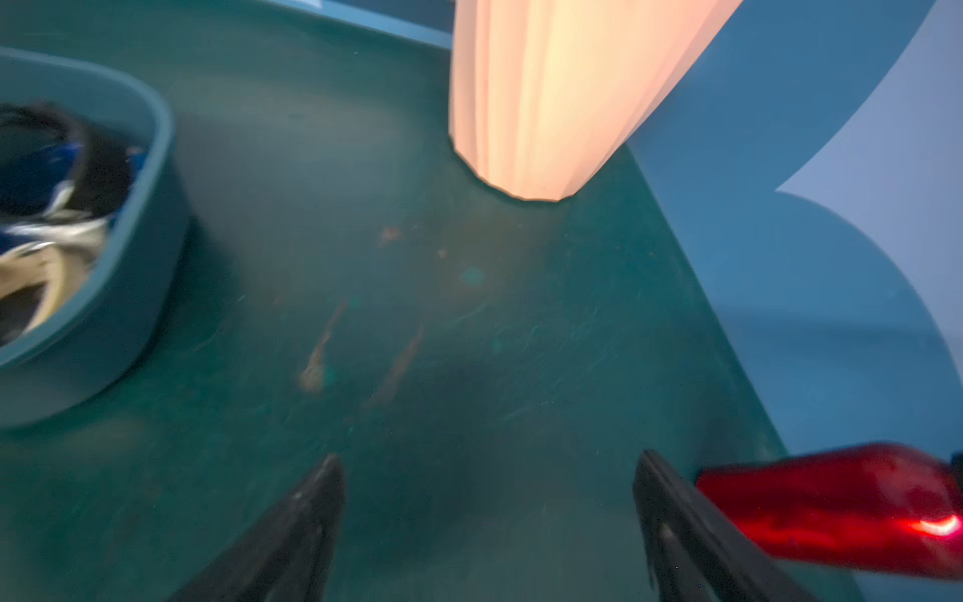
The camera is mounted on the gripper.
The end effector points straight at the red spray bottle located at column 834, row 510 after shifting 16.9 centimeters right and 7.2 centimeters down.
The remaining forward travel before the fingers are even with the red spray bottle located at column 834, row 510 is 3.9 centimeters.
